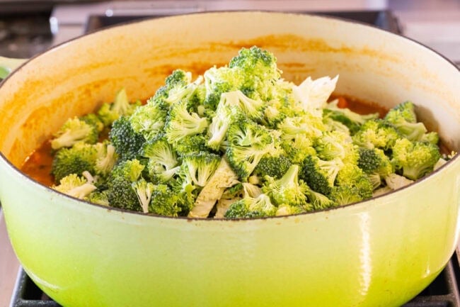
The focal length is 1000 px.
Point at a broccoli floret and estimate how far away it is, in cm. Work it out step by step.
Position in the image: (247, 146)
Edges: (240, 179), (251, 120)
Apparent size = sqrt((251 - 240)^2 + (179 - 120)^2) = 60 px
Real size: about 3.7 cm
Distance = focal length * real size / apparent size = 1000 * 3.7 / 60 = 61.7 cm
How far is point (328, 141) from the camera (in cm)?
66.5
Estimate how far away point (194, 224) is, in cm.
54.3
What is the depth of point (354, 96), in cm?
83.7
